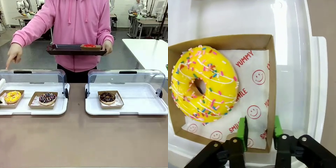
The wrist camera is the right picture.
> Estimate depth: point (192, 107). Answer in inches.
approx. 5.4 inches
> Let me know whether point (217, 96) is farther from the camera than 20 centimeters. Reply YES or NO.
NO
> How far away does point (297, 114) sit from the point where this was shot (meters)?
approx. 0.143 meters
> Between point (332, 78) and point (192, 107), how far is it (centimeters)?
approx. 17.9 centimeters
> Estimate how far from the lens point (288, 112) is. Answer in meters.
approx. 0.147 meters
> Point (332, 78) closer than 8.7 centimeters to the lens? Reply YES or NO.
NO
